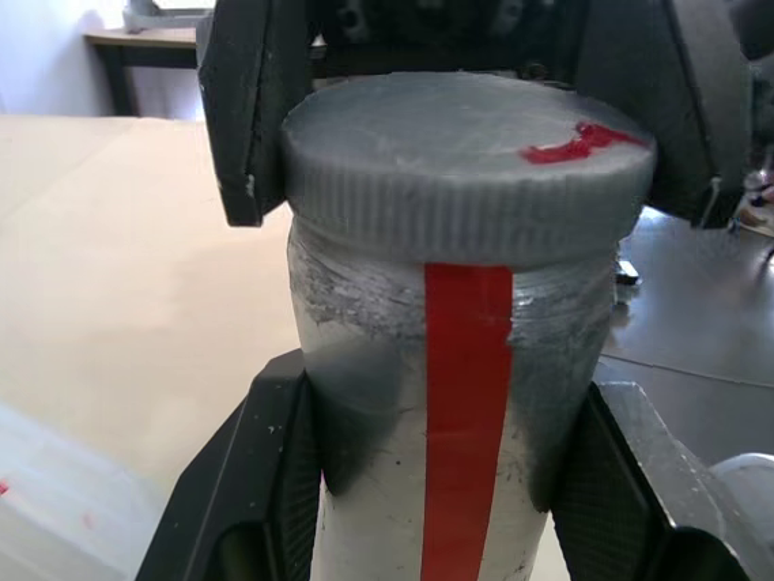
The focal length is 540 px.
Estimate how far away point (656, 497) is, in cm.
5.9
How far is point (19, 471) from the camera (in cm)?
19.8
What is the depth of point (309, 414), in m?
0.078
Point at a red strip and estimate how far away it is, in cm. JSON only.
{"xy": [596, 136], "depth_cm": 6.3}
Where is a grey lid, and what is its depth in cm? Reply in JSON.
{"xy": [408, 163], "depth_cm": 5.6}
